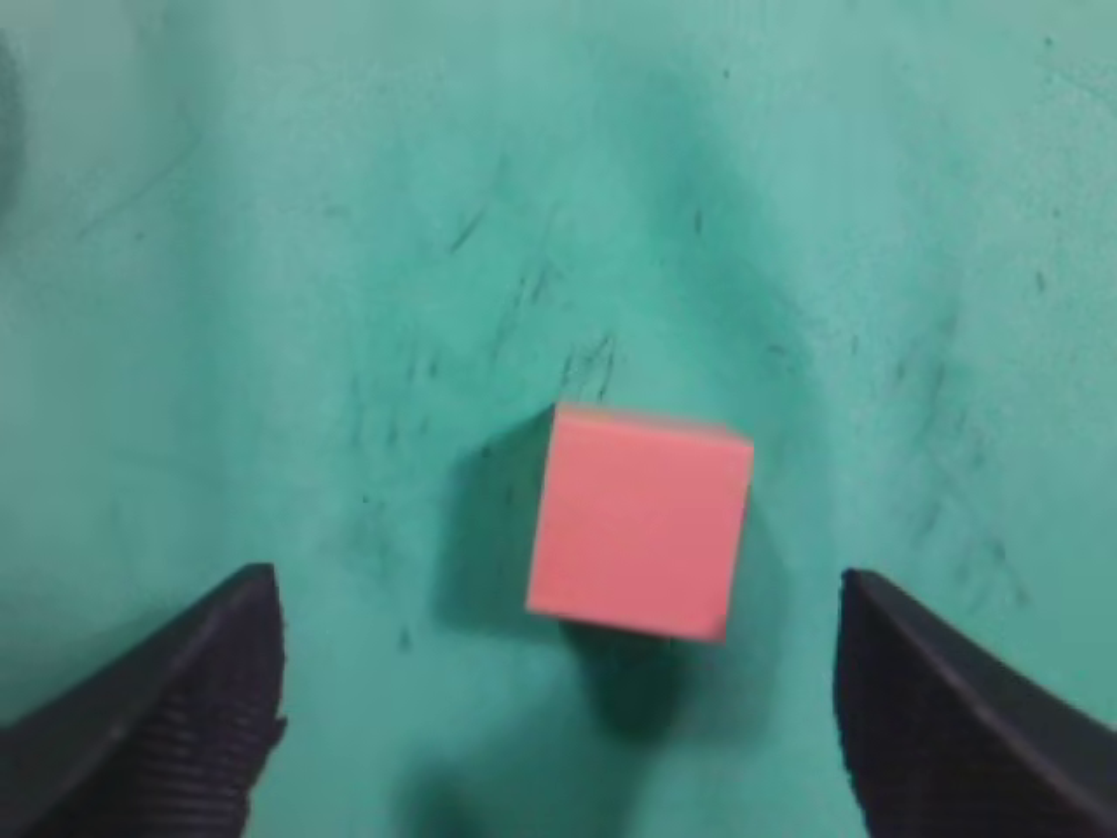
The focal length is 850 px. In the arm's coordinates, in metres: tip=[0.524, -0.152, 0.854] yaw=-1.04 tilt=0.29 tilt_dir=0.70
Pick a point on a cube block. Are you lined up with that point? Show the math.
Cube block: at (641, 522)
Going straight down, the gripper lands at: (556, 542)
Error right in the image: about 0.013 m
Error up in the image: about 0.003 m
Image right, in the arm's axes = (cos(yaw), sin(yaw)) = (cos(-1.04), sin(-1.04)) = (0.506, -0.862)
Image up, in the arm's axes = (-sin(yaw), cos(yaw)) = (0.862, 0.506)
Move = error right * image right + error up * image up = 0.013 * (0.506, -0.862) + 0.003 * (0.862, 0.506) = (0.009, -0.010) m
Target = tip + move = (0.524, -0.152) + (0.009, -0.010) = (0.533, -0.162) m
Distance to move = sqrt(0.009^2 + (-0.010)^2) = 0.013 m
Lined up (within 0.02 m)? 0.013 < 0.02, so yes
